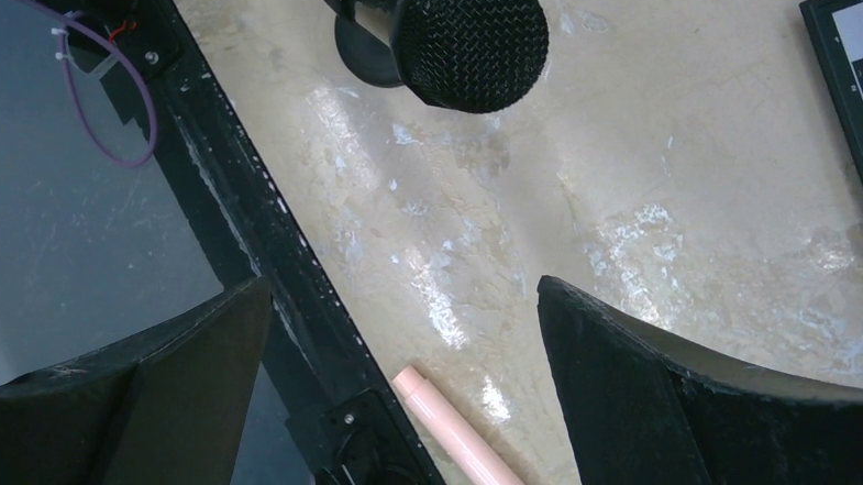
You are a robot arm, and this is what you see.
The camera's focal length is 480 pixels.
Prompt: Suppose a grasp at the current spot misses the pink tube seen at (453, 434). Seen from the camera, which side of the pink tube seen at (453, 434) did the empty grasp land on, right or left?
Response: Left

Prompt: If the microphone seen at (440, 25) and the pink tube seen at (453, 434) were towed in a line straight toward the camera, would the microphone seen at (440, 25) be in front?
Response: Yes

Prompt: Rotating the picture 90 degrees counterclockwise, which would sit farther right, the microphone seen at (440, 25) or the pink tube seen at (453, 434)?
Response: The pink tube

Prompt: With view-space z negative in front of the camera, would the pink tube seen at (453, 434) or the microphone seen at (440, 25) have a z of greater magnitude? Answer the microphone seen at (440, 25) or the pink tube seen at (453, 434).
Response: The pink tube

